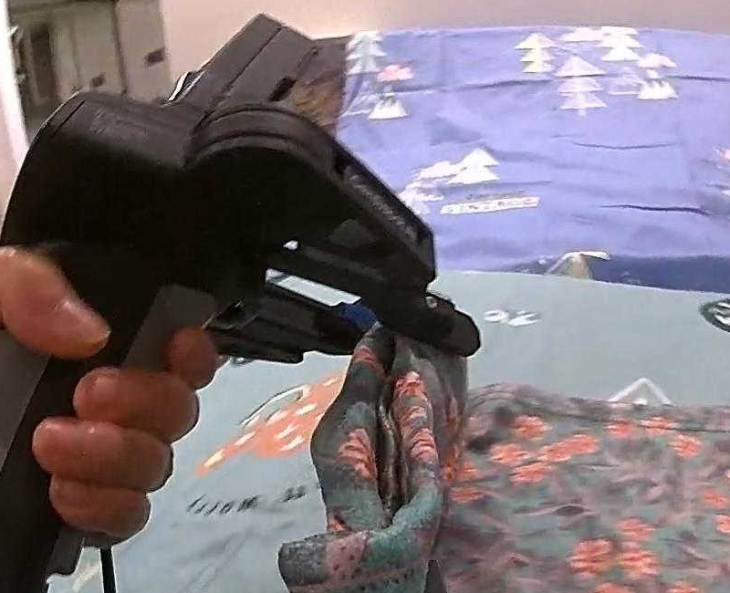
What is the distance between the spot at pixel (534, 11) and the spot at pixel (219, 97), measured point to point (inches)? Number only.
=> 52.2
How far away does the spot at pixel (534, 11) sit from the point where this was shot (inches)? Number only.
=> 47.8
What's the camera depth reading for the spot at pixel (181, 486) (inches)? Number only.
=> 14.7
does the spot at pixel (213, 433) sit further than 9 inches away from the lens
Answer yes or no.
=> yes
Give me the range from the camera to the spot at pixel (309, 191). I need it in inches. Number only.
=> 5.1
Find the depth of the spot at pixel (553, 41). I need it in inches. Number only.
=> 45.1
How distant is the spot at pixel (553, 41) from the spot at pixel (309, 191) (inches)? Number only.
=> 48.9
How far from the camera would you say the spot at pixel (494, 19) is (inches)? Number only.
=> 49.7
